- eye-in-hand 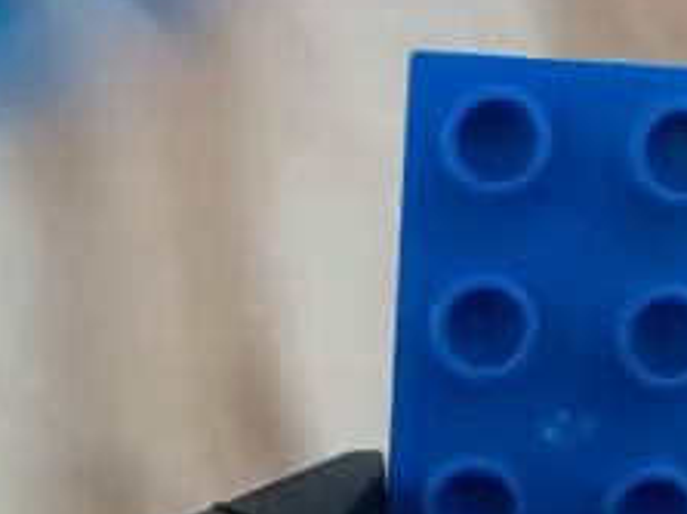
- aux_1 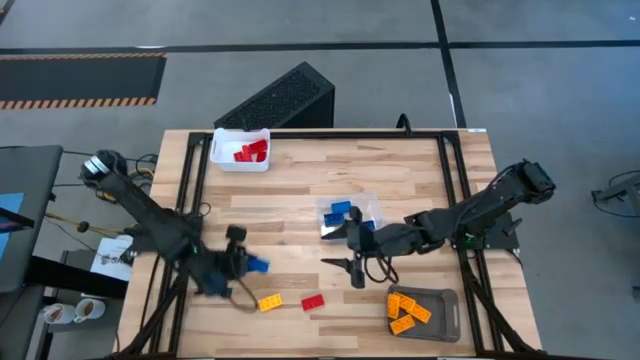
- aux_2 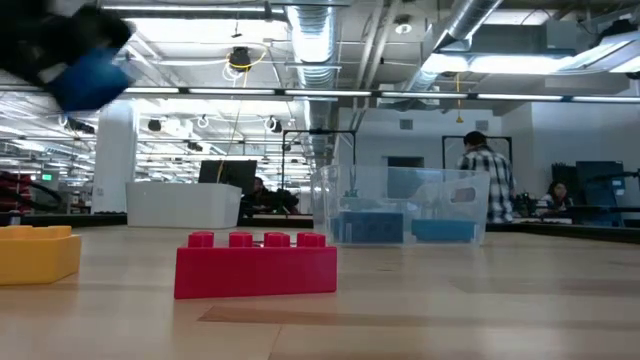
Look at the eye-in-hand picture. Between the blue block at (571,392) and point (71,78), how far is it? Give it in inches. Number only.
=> 10.3
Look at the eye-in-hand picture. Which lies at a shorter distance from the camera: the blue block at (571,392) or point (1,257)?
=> blue block at (571,392)
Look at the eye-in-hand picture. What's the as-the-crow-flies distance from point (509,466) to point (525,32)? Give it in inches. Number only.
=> 7.5
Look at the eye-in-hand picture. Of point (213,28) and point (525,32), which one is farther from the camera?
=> point (213,28)
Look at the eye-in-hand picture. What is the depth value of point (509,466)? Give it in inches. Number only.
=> 3.5
